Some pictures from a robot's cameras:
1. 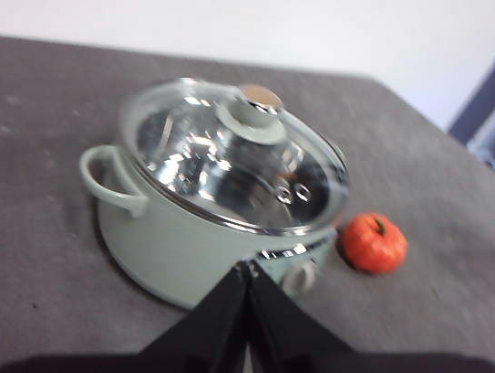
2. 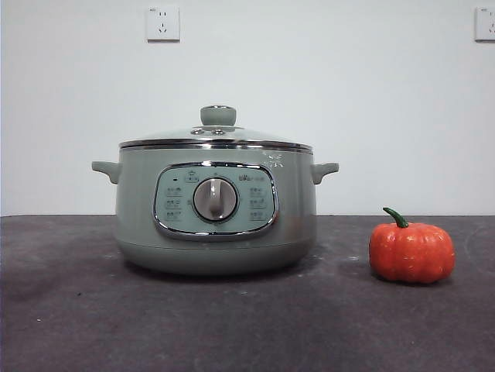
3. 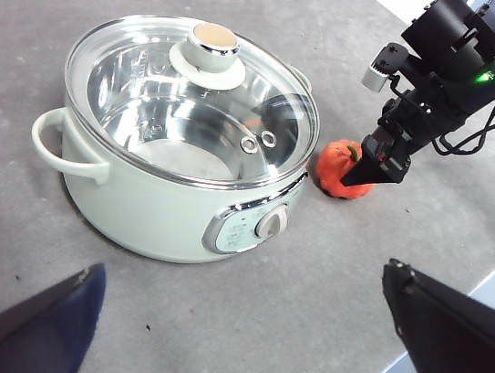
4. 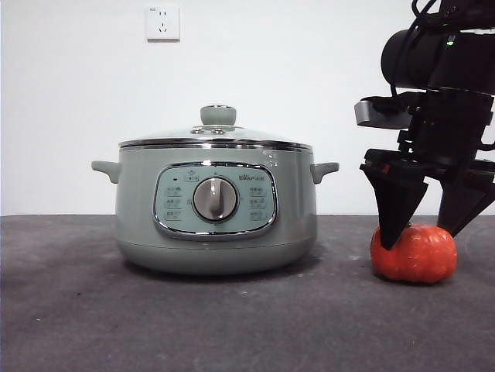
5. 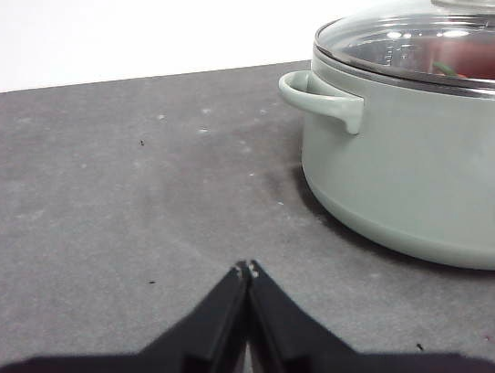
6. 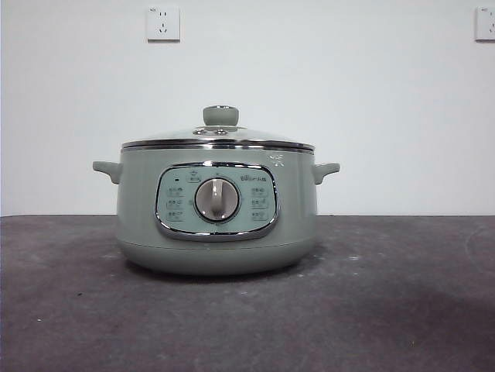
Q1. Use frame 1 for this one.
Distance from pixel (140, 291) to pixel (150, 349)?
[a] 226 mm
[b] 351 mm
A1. [b] 351 mm

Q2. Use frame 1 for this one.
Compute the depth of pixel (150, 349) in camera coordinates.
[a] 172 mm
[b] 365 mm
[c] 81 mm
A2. [c] 81 mm

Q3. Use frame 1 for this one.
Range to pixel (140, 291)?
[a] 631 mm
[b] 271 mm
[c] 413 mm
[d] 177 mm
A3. [c] 413 mm

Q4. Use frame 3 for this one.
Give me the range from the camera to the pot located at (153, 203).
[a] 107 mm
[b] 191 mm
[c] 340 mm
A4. [c] 340 mm

